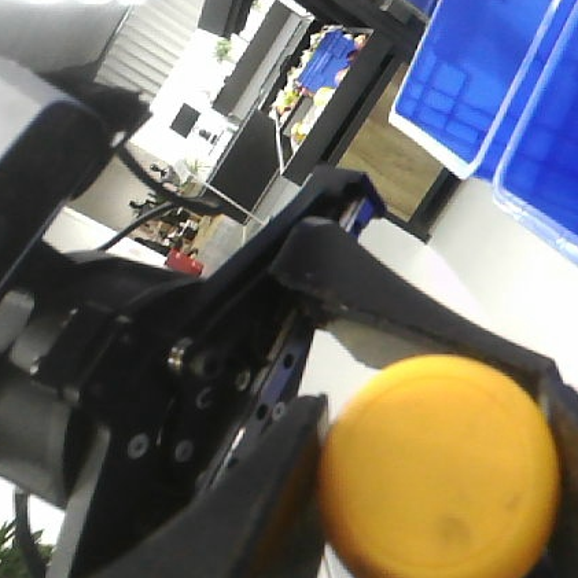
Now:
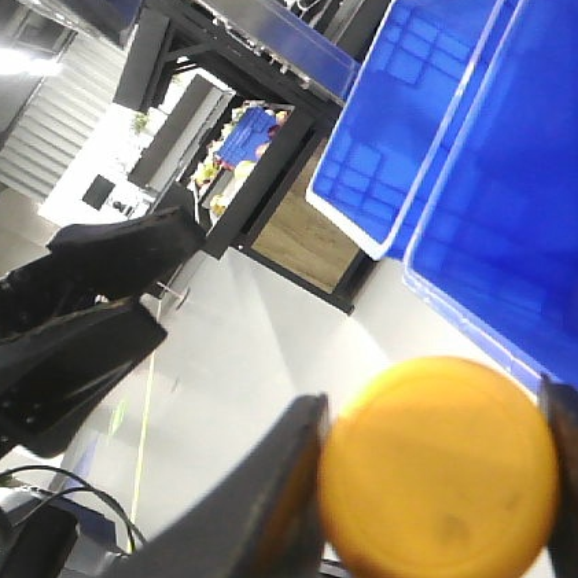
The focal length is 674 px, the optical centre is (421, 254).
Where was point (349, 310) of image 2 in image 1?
[426, 239]
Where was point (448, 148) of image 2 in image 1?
[544, 60]
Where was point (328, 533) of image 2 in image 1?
on the gripper
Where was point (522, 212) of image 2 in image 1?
out of view
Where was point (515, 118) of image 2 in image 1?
out of view
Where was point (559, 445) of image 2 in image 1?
on the gripper
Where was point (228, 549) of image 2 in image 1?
on the gripper
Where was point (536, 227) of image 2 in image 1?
out of view
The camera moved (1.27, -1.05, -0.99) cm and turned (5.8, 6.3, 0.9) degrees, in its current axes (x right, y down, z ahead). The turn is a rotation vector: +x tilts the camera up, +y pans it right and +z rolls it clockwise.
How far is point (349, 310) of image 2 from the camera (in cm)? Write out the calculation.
In image 1: (426, 239)
Lens distortion: small
With the camera's turn undone = (426, 239) rotated by (-5.8, -6.3, -0.9) degrees = (352, 308)
Shift in x = 352 − 349 = 3 px, too small to triangulate
Estimated depth ≈ 330.0 cm
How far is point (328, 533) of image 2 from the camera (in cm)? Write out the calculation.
In image 1: it moves with the camera, so can't triangulate
Estimated depth ≈ 10.2 cm
